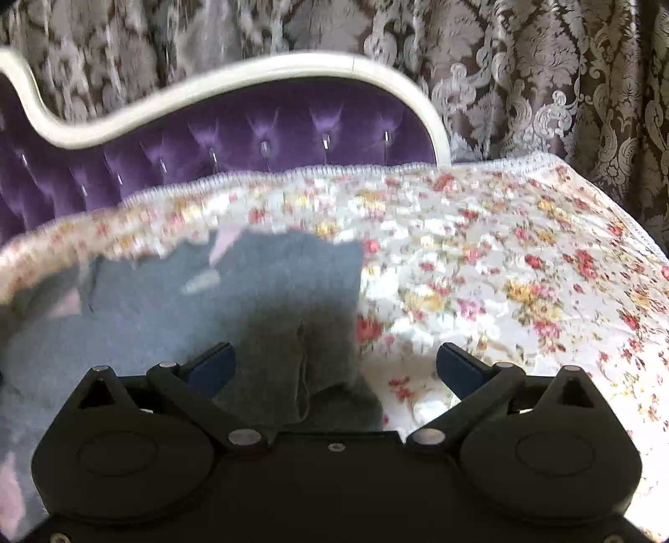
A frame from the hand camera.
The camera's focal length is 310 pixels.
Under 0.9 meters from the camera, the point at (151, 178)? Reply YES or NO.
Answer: YES
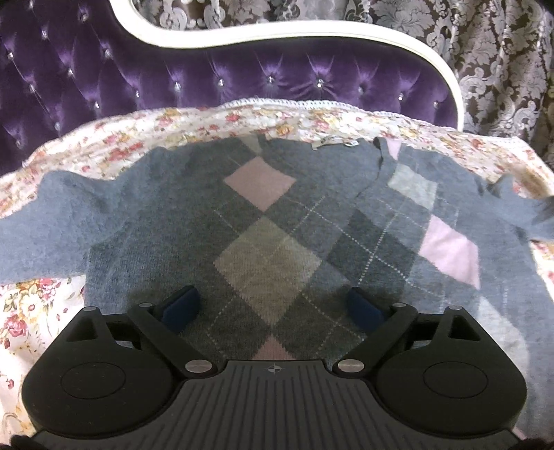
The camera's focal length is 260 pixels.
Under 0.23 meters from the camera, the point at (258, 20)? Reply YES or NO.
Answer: NO
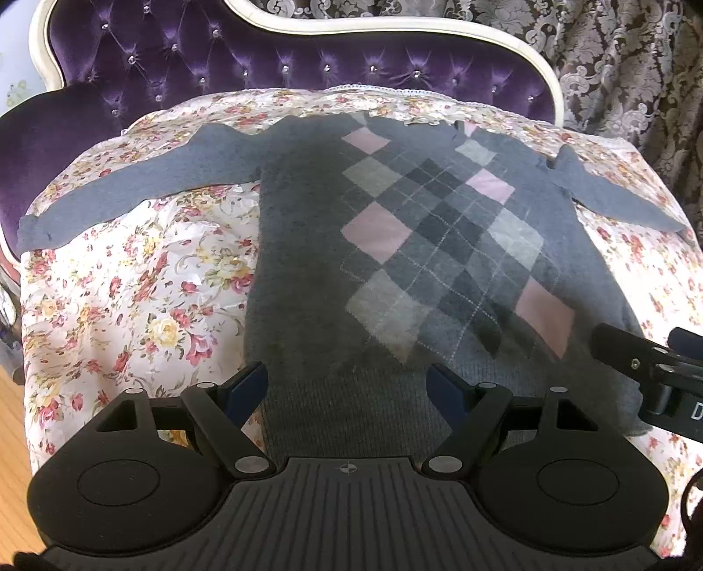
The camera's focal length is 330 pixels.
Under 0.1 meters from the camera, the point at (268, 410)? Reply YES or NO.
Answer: NO
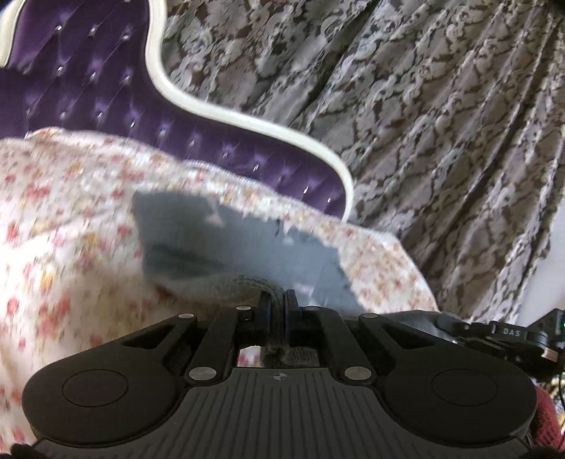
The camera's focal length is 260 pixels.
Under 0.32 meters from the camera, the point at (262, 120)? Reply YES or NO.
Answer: NO
